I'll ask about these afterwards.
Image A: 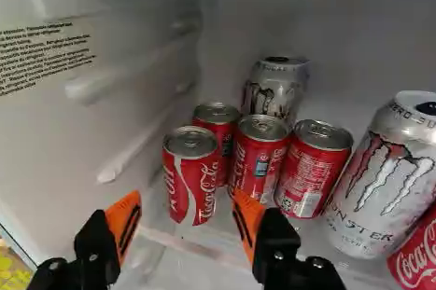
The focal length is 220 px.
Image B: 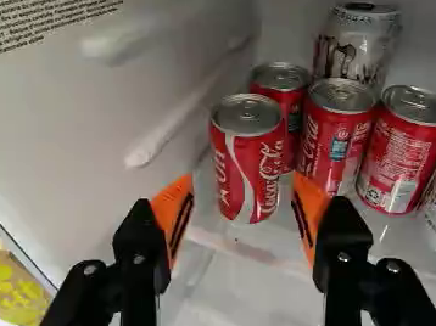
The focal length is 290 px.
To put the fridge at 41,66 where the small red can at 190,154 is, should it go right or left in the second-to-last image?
right
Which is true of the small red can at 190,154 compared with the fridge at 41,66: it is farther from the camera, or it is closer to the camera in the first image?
farther
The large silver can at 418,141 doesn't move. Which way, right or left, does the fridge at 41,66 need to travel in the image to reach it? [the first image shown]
right
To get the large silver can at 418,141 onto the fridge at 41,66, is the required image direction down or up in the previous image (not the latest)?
up
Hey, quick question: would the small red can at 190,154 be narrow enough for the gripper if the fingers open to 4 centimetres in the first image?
no
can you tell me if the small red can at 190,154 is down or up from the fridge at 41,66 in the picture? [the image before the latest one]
down
